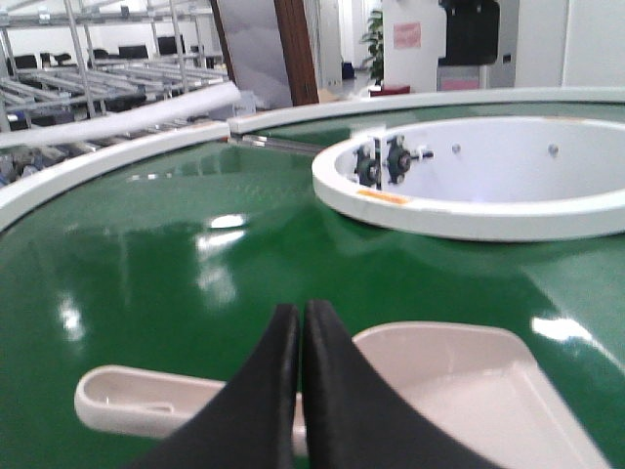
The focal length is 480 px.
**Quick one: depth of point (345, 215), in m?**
approximately 0.690 metres

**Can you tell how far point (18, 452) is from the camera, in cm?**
approximately 32.9 centimetres

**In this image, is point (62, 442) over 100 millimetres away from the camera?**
yes

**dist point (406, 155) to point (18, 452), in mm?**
approximately 873 millimetres

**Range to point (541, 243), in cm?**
approximately 54.9 centimetres

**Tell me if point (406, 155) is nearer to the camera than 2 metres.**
yes

